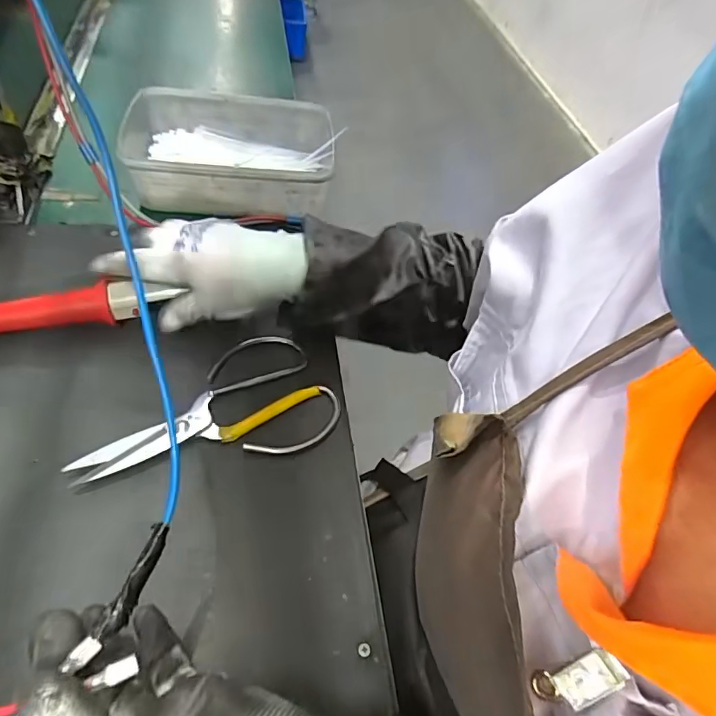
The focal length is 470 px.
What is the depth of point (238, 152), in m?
0.514
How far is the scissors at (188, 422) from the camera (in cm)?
39.2
